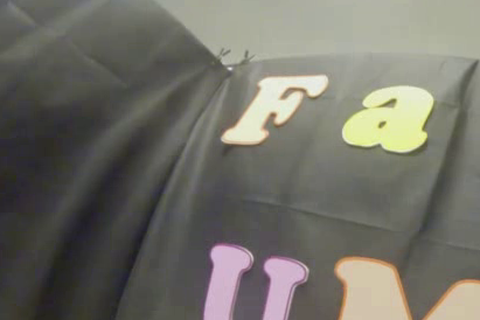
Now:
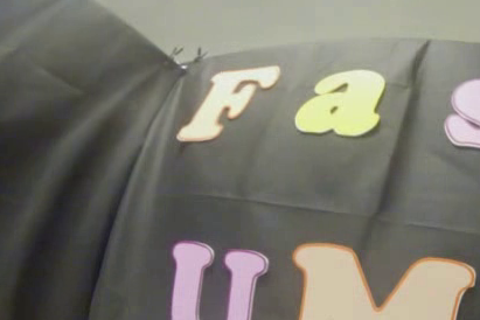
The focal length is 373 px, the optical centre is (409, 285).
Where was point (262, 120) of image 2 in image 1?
[308, 129]
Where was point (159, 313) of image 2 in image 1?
[192, 313]
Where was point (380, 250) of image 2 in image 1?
[420, 269]
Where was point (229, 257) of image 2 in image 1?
[268, 263]
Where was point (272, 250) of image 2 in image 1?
[313, 260]
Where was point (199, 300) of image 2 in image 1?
[234, 304]
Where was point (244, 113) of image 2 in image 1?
[290, 121]
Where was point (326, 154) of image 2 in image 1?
[372, 169]
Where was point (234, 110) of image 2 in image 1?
[280, 116]
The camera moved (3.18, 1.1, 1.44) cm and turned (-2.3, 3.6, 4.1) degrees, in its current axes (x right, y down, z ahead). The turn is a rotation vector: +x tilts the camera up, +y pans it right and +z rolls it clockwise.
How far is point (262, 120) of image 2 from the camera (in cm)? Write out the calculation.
Same point in image 1: (308, 129)
Lens distortion: too large to triangulate
Estimated depth ≈ 83.3 cm
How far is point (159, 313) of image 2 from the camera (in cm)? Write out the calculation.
Same point in image 1: (192, 313)
Lens distortion: too large to triangulate
Estimated depth ≈ 78.7 cm
